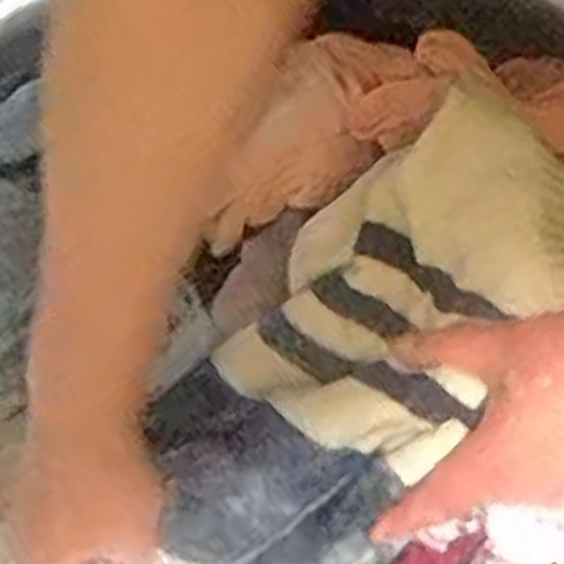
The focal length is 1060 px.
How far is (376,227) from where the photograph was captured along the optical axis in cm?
48.2

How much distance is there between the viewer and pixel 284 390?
1.634ft

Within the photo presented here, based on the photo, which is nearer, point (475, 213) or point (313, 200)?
point (475, 213)

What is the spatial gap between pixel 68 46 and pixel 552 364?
236 millimetres

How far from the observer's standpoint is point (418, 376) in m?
0.485

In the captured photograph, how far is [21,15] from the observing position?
22.57 inches

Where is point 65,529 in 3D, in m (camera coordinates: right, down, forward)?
(-0.092, 0.105, 0.463)

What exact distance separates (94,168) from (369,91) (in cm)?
18.2

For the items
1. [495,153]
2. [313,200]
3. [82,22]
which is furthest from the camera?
[313,200]

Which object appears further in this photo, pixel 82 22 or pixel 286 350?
pixel 286 350

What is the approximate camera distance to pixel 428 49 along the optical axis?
517 millimetres

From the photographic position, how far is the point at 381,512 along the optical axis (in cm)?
49.7

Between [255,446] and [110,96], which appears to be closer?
[110,96]

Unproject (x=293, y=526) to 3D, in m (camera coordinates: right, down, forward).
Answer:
(0.006, 0.115, 0.510)

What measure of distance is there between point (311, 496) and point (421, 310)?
101 mm

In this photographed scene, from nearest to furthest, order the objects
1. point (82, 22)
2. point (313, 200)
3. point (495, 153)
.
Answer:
point (82, 22) < point (495, 153) < point (313, 200)

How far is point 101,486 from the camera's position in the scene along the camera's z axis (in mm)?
463

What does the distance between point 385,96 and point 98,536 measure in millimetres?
247

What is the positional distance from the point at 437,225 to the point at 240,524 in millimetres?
172

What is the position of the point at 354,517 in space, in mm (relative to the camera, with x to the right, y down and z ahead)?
(34, 109, 502)

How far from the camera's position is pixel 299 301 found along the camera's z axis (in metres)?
0.497

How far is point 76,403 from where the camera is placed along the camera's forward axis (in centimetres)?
44.3
